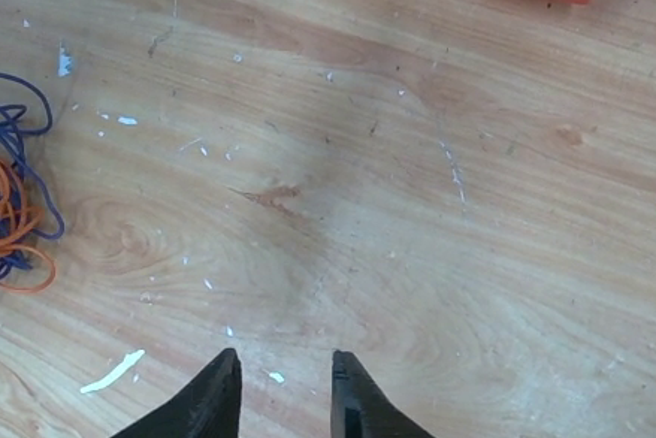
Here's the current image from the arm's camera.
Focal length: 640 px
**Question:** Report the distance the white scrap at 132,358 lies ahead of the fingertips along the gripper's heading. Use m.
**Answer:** 0.068 m

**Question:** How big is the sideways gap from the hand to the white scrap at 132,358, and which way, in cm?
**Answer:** 7.0 cm to the left

